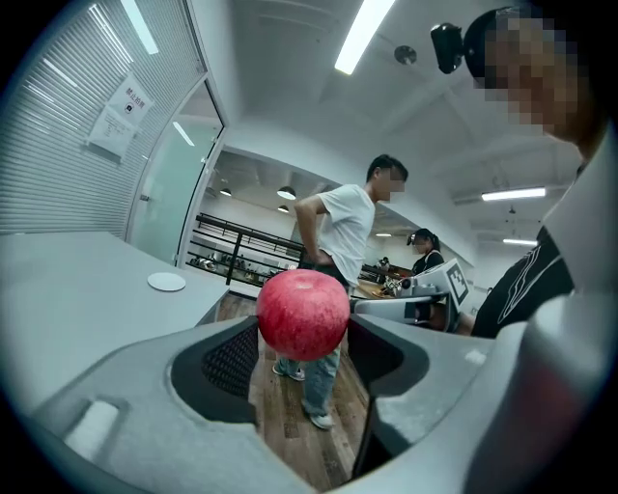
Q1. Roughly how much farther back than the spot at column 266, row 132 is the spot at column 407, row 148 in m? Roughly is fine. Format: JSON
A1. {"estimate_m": 0.5}

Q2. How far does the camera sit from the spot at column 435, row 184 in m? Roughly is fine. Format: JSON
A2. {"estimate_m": 2.7}

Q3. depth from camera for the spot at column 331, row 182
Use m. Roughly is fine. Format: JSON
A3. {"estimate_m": 2.3}

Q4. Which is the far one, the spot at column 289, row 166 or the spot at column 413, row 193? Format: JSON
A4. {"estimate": "spot at column 413, row 193"}

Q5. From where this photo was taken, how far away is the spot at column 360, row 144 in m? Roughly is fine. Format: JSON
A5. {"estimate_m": 2.3}

